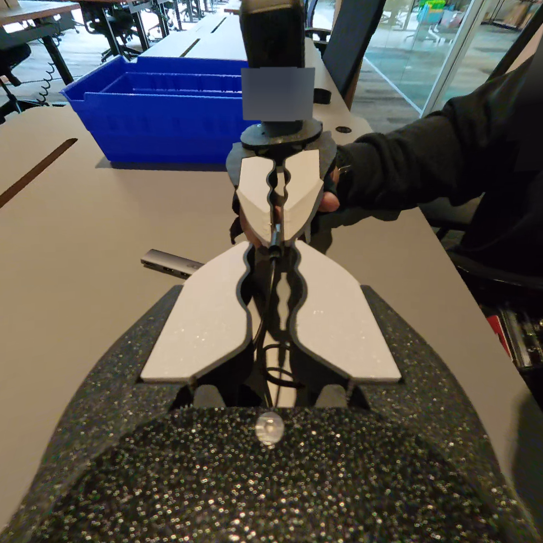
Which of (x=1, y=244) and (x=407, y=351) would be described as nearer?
(x=407, y=351)

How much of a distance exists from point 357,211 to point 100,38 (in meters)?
6.52

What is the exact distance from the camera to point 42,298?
0.24 meters

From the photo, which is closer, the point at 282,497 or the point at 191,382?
the point at 282,497

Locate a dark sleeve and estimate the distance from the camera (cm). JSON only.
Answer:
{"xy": [436, 170], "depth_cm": 31.0}

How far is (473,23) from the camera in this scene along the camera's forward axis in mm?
1965

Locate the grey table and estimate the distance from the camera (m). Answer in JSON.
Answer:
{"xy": [78, 226], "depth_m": 0.305}

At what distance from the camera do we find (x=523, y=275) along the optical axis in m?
0.25

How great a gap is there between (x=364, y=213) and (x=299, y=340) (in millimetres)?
312

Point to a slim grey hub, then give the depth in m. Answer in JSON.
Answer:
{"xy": [168, 262], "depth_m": 0.262}

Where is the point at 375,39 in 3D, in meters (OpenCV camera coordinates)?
(1.655, -3.704, 3.736)

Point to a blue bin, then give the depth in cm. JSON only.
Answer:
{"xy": [159, 115], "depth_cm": 33.7}

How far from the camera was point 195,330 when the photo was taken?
0.08 meters

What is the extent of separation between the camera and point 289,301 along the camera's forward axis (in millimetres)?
248

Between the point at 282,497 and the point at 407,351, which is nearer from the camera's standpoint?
the point at 282,497

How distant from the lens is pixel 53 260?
0.27 meters

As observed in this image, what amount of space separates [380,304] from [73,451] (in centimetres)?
9.2

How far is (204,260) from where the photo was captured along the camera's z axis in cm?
27.8

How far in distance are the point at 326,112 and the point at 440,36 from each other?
3.72 metres

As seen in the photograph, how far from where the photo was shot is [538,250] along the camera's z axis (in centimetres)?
24.2

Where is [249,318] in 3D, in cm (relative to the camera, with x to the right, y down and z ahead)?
(-0.7, 1.6, 8.1)
